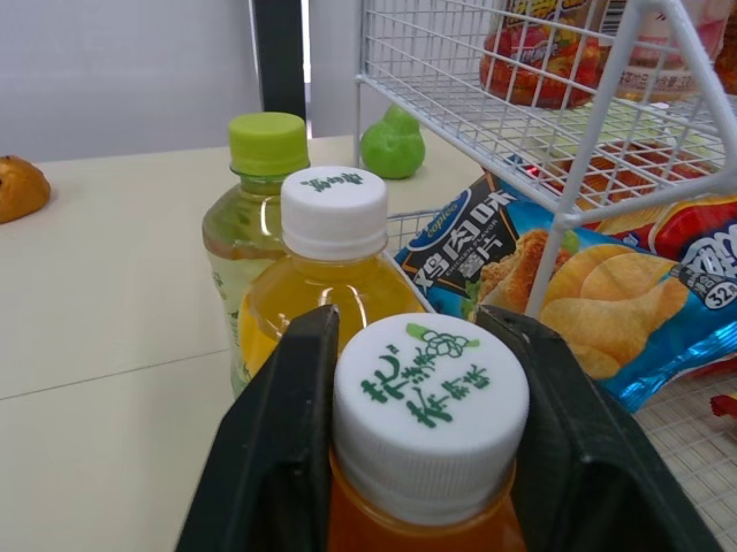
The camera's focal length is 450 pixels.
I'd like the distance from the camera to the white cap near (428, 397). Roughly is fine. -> 0.07 meters.
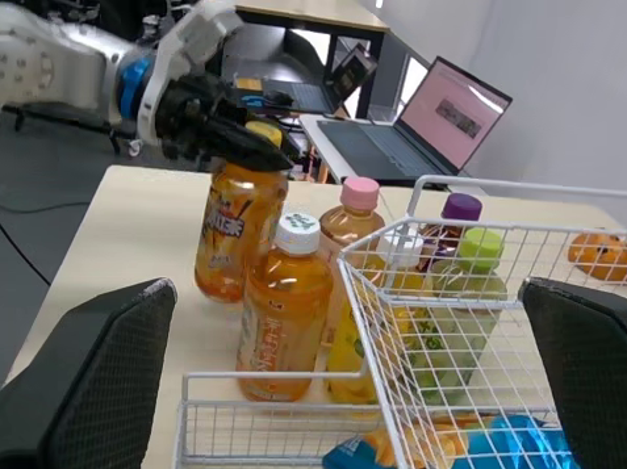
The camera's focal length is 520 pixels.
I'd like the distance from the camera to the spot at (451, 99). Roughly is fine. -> 1.17 meters.
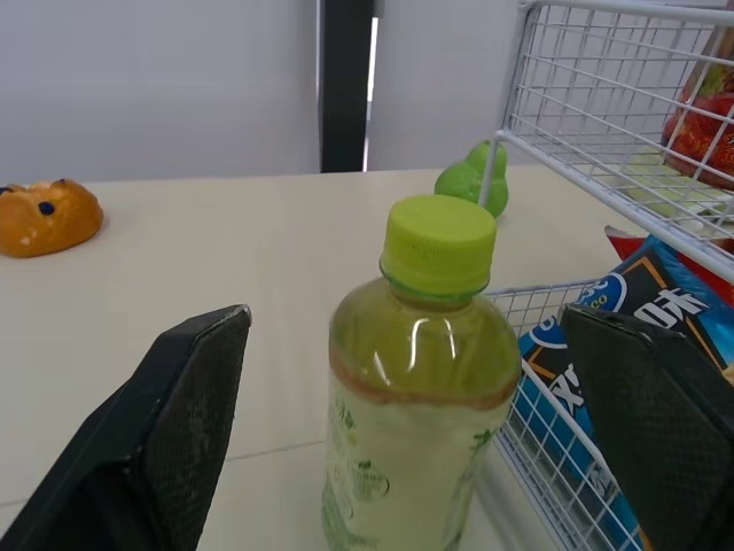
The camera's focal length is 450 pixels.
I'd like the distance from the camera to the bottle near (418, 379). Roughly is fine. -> 0.13 meters.
